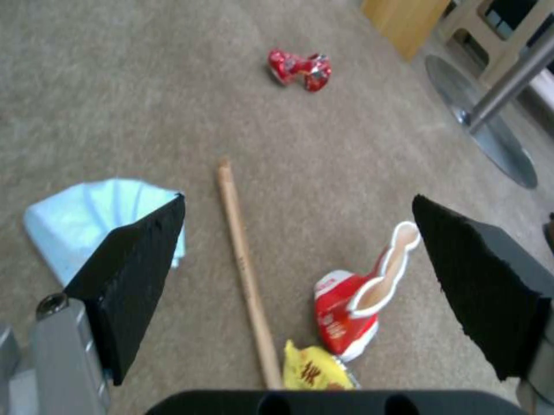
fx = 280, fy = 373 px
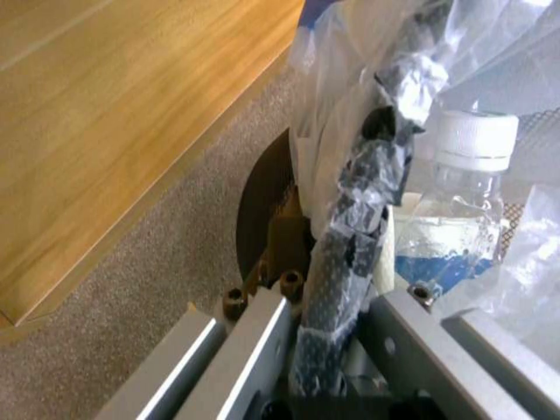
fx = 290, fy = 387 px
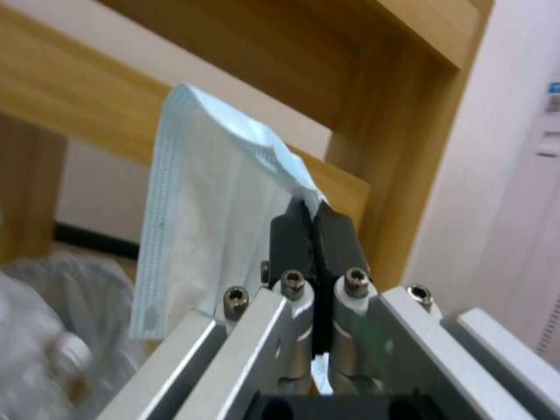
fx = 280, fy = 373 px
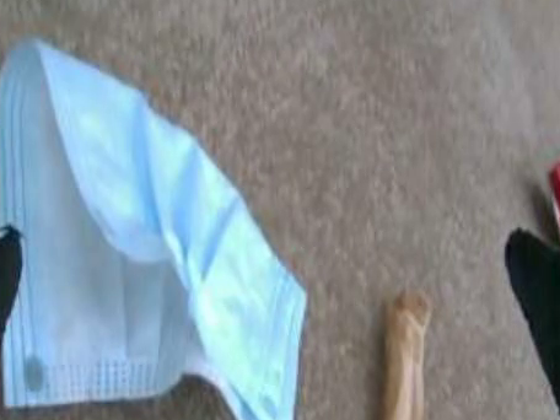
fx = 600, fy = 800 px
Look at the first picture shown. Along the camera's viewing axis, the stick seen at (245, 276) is 311 mm out.
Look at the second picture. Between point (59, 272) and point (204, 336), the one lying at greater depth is point (59, 272).
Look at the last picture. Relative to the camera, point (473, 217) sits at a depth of 410 mm.
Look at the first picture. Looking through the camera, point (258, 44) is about 576 mm away.
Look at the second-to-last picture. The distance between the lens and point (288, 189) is 139 mm.
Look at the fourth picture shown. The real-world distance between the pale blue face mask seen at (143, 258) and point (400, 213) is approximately 216 mm.
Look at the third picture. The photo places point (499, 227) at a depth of 1144 mm.
